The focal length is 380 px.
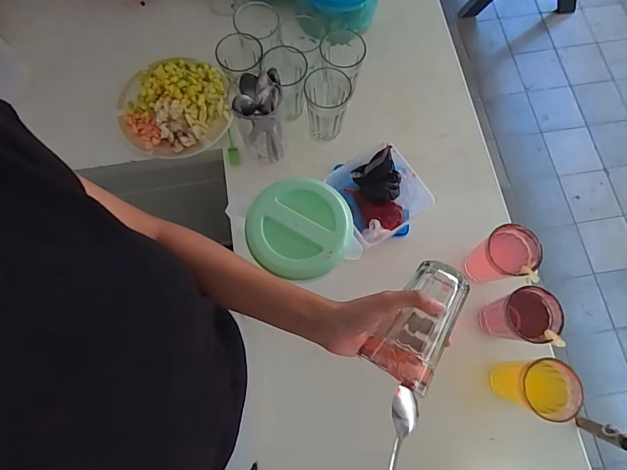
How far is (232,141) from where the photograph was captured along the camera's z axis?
2.401 feet

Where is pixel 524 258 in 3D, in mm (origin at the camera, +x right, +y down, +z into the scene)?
(325, 36, 581)

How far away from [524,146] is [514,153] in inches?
1.88

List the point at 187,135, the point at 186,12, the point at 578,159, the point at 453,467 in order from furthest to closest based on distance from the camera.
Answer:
the point at 578,159 → the point at 186,12 → the point at 187,135 → the point at 453,467

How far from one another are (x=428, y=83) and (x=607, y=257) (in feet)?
3.99

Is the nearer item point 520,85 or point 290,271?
point 290,271

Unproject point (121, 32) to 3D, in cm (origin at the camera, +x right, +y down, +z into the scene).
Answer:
(-41.1, -43.5, 82.7)

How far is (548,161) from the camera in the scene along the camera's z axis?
1656 millimetres

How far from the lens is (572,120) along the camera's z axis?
1695 mm

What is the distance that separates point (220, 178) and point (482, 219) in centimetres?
56.9

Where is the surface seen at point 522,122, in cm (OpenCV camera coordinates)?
(95.3, -51.3, 171.3)

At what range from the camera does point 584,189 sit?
1612 millimetres

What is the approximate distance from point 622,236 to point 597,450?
83.4 cm

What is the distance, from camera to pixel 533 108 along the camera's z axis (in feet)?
5.59

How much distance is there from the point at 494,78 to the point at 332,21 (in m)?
1.37

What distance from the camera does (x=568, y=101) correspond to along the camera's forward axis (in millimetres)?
1718

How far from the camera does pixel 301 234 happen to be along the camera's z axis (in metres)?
0.45

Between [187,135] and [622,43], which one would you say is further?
[622,43]

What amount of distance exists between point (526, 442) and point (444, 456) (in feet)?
0.42

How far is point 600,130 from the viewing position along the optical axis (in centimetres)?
168.7

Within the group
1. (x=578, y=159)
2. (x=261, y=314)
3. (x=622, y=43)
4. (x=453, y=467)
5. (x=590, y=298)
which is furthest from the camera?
(x=622, y=43)

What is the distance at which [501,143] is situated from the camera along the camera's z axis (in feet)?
5.67

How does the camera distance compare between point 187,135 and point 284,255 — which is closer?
point 284,255
